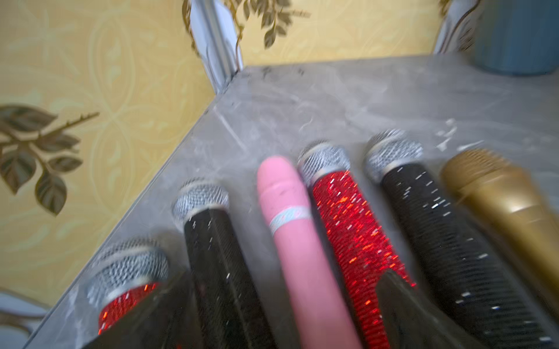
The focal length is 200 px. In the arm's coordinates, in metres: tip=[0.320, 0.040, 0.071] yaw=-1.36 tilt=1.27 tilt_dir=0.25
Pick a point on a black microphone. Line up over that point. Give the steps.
Black microphone: at (478, 297)
Spot straight below the gripper: (290, 305)
Offset right in the picture ≈ 0.104 m
Offset up in the picture ≈ -0.003 m
Picture right, in the arm's axes = (cos(yaw), sin(yaw)) = (cos(-1.36), sin(-1.36)) = (0.209, -0.978)
Picture up, in the arm's axes = (-sin(yaw), cos(yaw)) = (0.978, 0.209)
Move = offset right × picture right + offset up × picture up = 0.104 × (0.209, -0.978) + (-0.003) × (0.978, 0.209) = (0.019, -0.102) m
New position = tip + move = (0.320, 0.040) + (0.019, -0.102) = (0.339, -0.062) m
Length of the move = √(0.019² + (-0.102)²) = 0.104 m
Already lined up (within 0.02 m)? 0.104 ≥ 0.02, so no
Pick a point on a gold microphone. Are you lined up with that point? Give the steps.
Gold microphone: at (488, 184)
Spot straight below the gripper: (290, 305)
Offset right in the picture ≈ 0.151 m
Offset up in the picture ≈ 0.063 m
Picture right, in the arm's axes = (cos(yaw), sin(yaw)) = (cos(-1.36), sin(-1.36)) = (0.209, -0.978)
Picture up, in the arm's axes = (-sin(yaw), cos(yaw)) = (0.978, 0.209)
Move = offset right × picture right + offset up × picture up = 0.151 × (0.209, -0.978) + 0.063 × (0.978, 0.209) = (0.093, -0.135) m
New position = tip + move = (0.320, 0.040) + (0.093, -0.135) = (0.413, -0.095) m
Length of the move = √(0.093² + (-0.135)²) = 0.164 m
Lined up (within 0.02 m)? 0.164 ≥ 0.02, so no
